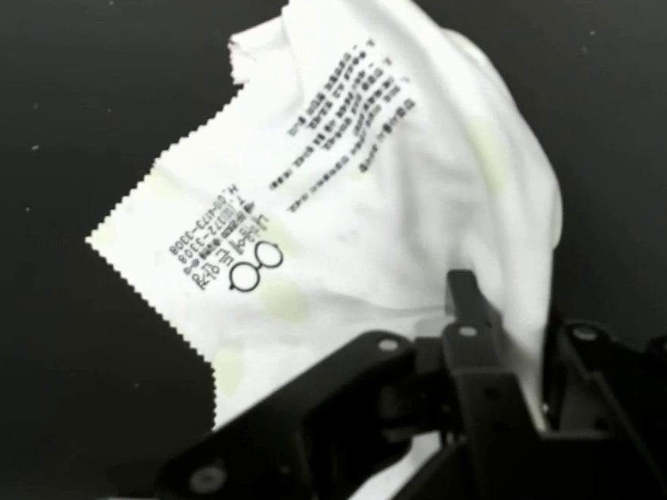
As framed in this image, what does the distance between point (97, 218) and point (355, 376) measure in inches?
5.05

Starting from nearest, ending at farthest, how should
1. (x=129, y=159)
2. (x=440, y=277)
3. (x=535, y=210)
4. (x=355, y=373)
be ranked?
(x=355, y=373) → (x=535, y=210) → (x=440, y=277) → (x=129, y=159)

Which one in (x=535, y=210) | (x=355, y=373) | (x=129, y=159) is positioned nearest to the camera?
(x=355, y=373)

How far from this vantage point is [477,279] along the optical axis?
0.521 feet

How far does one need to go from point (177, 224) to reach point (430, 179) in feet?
0.283

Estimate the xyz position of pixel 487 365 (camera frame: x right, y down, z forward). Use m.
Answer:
(0.030, 0.023, 0.108)

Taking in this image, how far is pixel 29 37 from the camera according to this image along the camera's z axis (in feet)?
0.625

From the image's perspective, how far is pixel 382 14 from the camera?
0.515 feet

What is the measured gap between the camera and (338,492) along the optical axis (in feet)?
0.347

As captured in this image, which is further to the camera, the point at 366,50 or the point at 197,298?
the point at 197,298

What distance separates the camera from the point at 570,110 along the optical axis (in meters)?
0.165

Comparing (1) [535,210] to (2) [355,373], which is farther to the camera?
(1) [535,210]

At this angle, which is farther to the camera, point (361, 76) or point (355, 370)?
point (361, 76)

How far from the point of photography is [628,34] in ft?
0.517

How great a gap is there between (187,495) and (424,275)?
10.5 cm

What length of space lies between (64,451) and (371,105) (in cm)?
17.1

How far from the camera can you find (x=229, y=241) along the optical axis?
0.189 metres

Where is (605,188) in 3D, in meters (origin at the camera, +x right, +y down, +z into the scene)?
(0.085, -0.019, 0.168)

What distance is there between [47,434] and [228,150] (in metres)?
0.129

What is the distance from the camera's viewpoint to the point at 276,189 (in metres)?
0.183

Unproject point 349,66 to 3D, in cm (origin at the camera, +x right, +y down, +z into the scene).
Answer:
(0.5, -5.4, 16.6)

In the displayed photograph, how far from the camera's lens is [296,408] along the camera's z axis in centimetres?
10.1

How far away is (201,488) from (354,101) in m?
0.118
